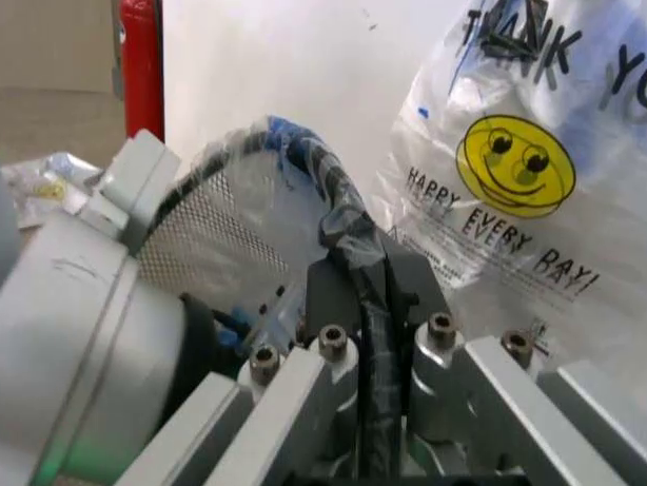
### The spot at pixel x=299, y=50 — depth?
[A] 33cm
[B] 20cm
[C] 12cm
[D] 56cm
[D] 56cm

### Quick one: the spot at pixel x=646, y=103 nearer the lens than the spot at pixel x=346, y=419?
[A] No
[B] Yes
[A] No

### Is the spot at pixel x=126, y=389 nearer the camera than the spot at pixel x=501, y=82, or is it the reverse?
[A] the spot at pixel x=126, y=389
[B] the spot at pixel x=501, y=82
[A] the spot at pixel x=126, y=389

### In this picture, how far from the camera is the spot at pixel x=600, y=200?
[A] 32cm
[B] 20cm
[A] 32cm

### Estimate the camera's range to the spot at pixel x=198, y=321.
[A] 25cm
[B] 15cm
[B] 15cm

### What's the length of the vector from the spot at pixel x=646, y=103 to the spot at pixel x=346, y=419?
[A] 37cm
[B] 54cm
[A] 37cm

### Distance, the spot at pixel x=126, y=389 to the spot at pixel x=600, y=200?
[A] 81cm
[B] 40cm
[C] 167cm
[B] 40cm

